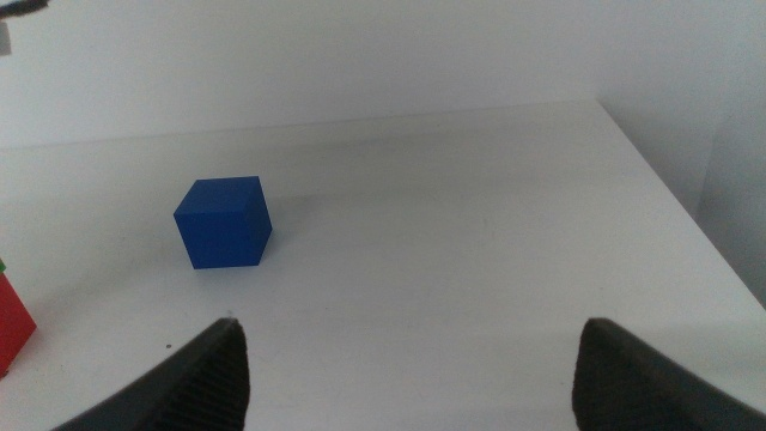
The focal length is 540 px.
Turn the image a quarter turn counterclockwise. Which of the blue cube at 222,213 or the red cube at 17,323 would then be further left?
the blue cube

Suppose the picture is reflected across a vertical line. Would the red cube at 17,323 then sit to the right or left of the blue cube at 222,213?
right

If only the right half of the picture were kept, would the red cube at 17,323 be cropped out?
yes

